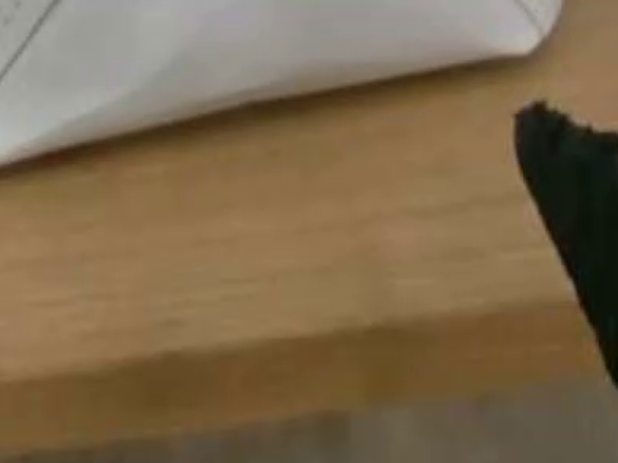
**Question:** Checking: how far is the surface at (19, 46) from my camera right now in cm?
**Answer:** About 20.5 centimeters

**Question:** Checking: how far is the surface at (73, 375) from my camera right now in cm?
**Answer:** About 19.1 centimeters

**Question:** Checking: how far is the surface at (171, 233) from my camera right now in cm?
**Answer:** About 22.2 centimeters

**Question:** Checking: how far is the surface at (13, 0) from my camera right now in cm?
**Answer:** About 19.8 centimeters

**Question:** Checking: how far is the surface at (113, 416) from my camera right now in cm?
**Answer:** About 19.8 centimeters

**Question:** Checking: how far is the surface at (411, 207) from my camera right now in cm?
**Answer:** About 23.6 centimeters

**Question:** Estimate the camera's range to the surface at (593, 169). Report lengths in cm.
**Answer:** About 12.0 centimeters

